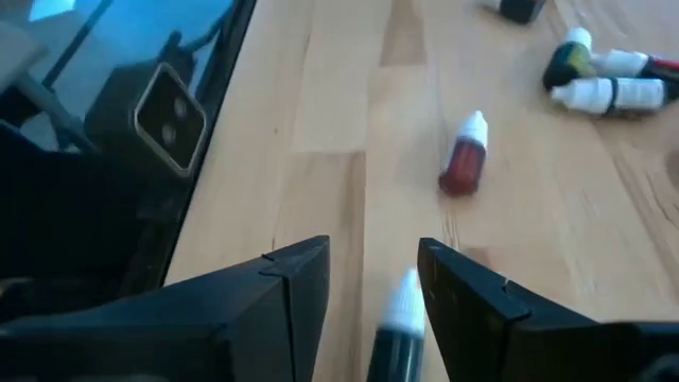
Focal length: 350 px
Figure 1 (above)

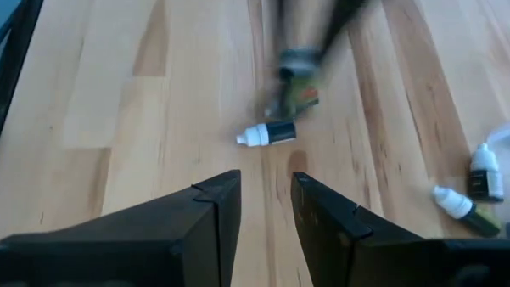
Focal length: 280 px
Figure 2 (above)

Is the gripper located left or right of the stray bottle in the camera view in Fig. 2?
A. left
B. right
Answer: A.
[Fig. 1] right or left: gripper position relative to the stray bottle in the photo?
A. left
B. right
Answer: A.
